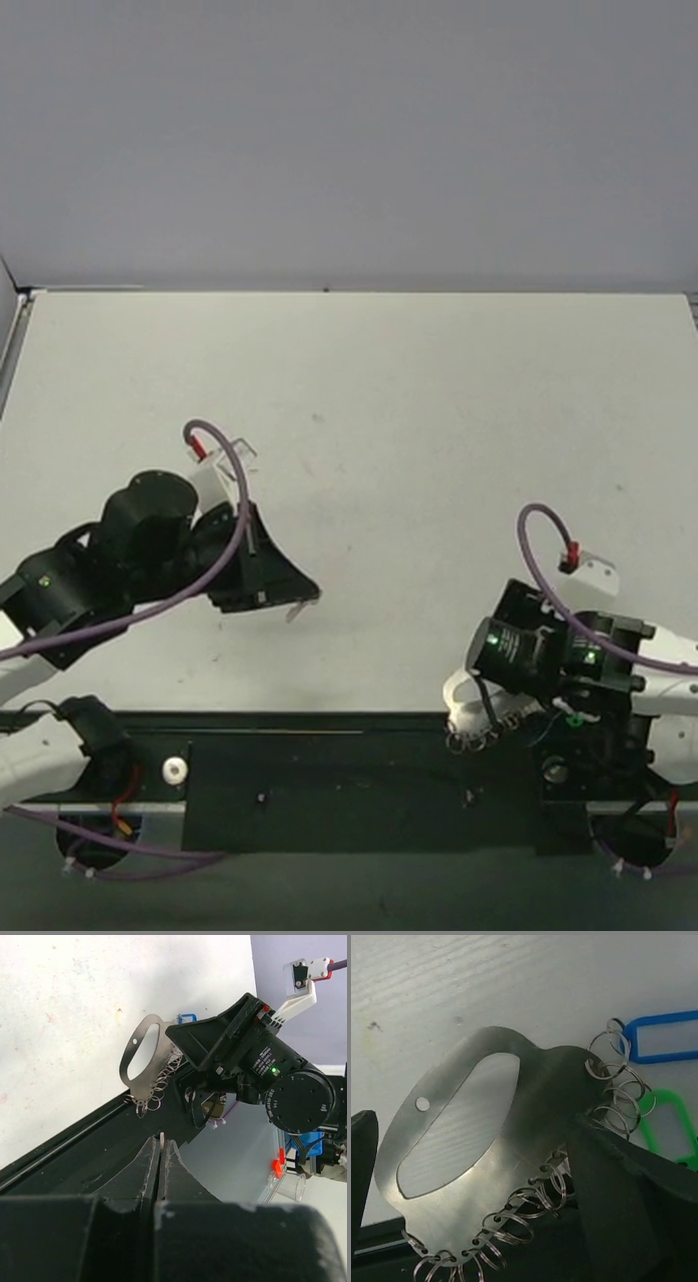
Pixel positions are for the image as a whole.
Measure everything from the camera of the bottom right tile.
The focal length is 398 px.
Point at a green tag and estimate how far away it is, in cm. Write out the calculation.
Pixel: (668, 1128)
Endpoints: (645, 1142), (692, 1122)
Span in the image = sqrt((692 - 645)^2 + (1142 - 1122)^2) = 51 px
Physical span: about 2.4 cm
Distance from the camera = focal length * physical span / span in the image = 398 * 2.4 / 51 = 18.7 cm
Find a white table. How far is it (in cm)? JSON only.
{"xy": [361, 952], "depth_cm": 20.1}
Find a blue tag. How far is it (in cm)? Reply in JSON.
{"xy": [678, 1036], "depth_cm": 18.1}
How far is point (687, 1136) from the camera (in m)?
0.190
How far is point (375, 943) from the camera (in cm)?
19.9
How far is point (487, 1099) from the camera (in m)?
0.206
